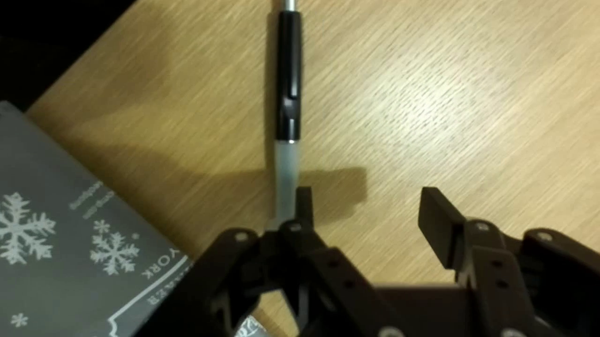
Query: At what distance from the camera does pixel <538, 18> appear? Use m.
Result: Pixel <538, 18> sits about 0.194 m away.
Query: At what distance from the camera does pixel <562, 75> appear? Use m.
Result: Pixel <562, 75> sits about 0.204 m away.
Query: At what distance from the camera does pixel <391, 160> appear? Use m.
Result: Pixel <391, 160> sits about 0.201 m away.
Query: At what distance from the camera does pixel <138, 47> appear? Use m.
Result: Pixel <138, 47> sits about 0.165 m away.
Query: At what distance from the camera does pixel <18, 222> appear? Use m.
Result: Pixel <18, 222> sits about 0.160 m away.
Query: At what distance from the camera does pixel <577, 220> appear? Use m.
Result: Pixel <577, 220> sits about 0.229 m away.
